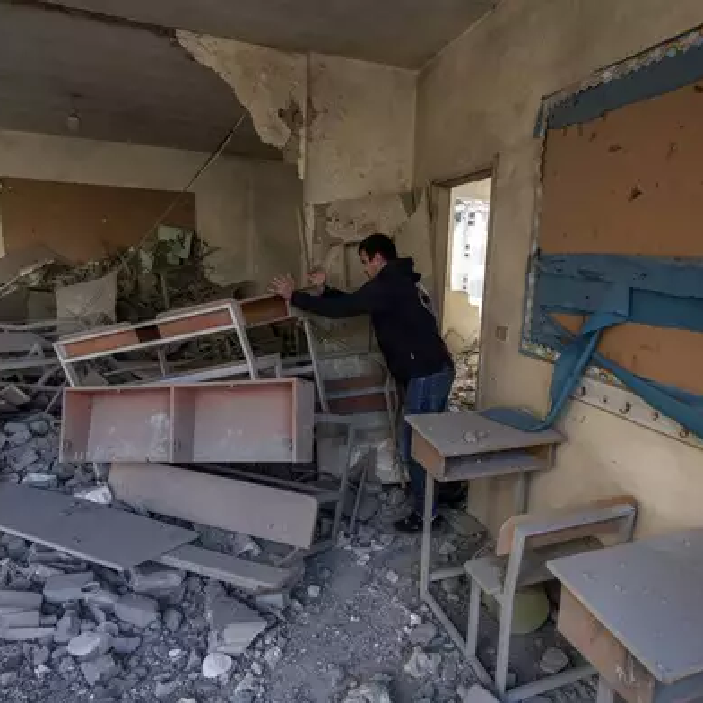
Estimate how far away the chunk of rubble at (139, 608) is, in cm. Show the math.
Endpoints: (113, 611), (159, 611)
Physical size ≈ 18.5 cm
Size in the image = 159 − 113 = 46 px
Focal length ≈ 530 px
Depth = focal length × physical size / size in the image = 530 × 18.5 / 46 = 213.2 cm
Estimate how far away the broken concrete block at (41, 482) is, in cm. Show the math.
Endpoints: (21, 479), (58, 483)
Physical size ≈ 21.1 cm
Size in the image = √((58 − 21)² + (483 − 479)²) = 37 px
Depth = focal length × physical size / size in the image = 530 × 21.1 / 37 = 302.2 cm
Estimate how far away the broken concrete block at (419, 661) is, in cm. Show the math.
Endpoints: (404, 663), (437, 673)
Physical size ≈ 13.1 cm
Size in the image = √((437 − 404)² + (673 − 663)²) = 34 px
Depth = focal length × physical size / size in the image = 530 × 13.1 / 34 = 204.2 cm
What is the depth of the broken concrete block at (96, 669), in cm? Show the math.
Endpoints: (82, 675), (115, 662)
Physical size ≈ 12.7 cm
Size in the image = √((115 − 82)² + (675 − 662)²) = 35 px
Depth = focal length × physical size / size in the image = 530 × 12.7 / 35 = 192.3 cm
